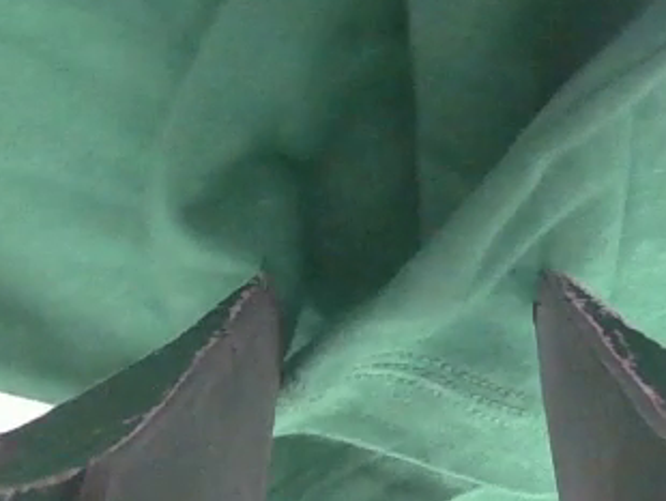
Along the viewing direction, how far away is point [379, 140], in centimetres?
15.0cm from the camera.
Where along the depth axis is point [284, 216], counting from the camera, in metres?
I'd estimate 0.153m.
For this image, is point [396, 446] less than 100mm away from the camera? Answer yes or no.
No.
